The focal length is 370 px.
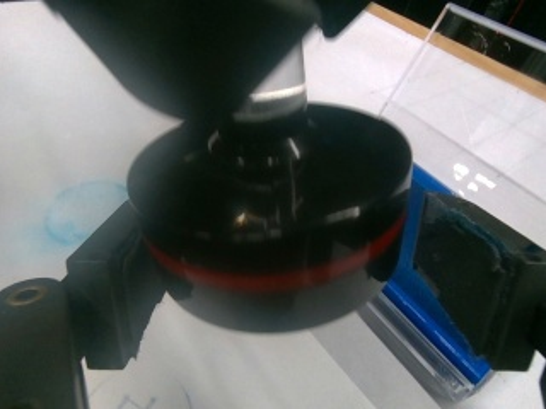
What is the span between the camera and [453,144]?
0.917 ft

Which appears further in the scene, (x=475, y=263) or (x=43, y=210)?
(x=43, y=210)

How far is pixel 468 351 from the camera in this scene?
0.480 feet

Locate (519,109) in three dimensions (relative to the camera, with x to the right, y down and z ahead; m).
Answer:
(0.221, -0.085, 0.335)

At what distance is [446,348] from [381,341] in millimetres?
26

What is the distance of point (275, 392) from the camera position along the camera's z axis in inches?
5.52

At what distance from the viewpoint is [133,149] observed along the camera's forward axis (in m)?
0.227

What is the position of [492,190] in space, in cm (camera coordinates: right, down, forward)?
(14.4, -1.0, 24.6)

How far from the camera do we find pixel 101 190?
0.654 feet

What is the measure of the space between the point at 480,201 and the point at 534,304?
0.184m

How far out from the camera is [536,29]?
4.942 feet

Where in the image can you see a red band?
[273,278]

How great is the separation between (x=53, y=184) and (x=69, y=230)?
3.6 centimetres

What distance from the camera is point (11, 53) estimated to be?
0.931ft

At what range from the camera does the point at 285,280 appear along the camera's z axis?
70 mm

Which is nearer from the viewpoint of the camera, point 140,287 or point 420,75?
point 140,287

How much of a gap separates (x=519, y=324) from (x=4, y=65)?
34.4 centimetres
